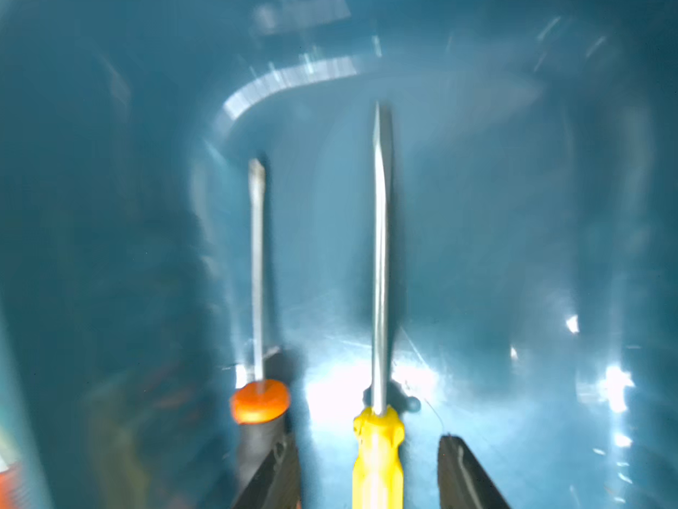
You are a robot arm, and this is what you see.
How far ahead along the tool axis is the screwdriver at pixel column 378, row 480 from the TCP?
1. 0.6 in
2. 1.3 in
1
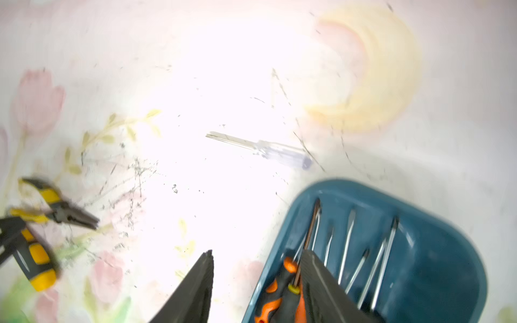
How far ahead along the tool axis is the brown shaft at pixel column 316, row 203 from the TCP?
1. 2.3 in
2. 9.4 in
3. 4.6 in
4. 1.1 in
3
